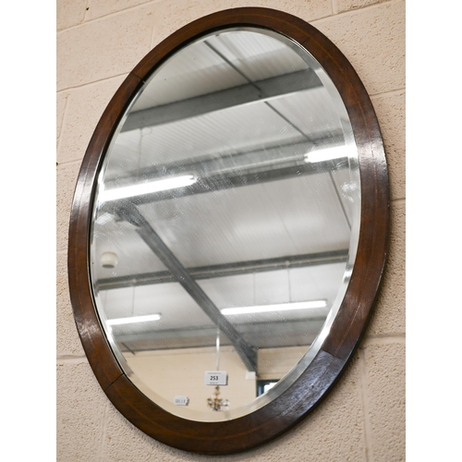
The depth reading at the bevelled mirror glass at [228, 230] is 1.3 metres.
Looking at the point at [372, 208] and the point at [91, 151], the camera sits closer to the point at [372, 208].
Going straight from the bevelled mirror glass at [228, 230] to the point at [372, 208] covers 0.3 metres.
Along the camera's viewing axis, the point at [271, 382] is 1.2 metres out.
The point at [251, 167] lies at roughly 1.4 metres from the camera.
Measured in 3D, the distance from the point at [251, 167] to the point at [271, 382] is 0.4 metres.
